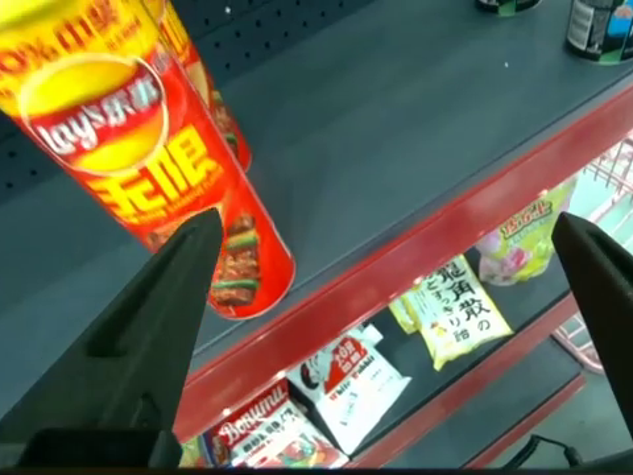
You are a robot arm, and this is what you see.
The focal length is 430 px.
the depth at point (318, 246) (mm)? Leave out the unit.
302

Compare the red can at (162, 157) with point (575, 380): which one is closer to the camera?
red can at (162, 157)

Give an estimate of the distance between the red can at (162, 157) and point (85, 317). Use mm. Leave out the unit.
196

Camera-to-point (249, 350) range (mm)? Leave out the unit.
278

